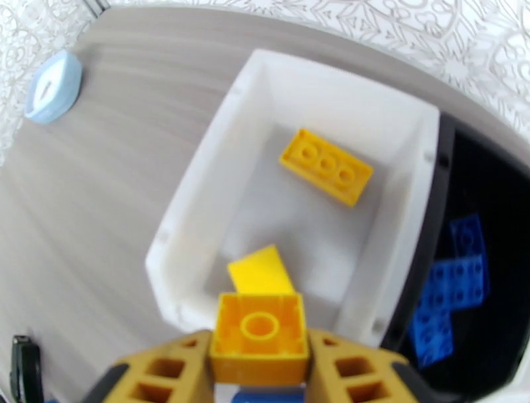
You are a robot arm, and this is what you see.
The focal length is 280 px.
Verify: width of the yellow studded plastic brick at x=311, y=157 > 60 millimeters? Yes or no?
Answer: No.
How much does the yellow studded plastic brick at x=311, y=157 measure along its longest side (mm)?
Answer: Approximately 64 millimeters.
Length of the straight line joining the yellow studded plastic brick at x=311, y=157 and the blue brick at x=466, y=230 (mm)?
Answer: Approximately 133 millimeters.
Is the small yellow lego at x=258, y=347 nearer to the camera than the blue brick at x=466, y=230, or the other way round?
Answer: The small yellow lego.
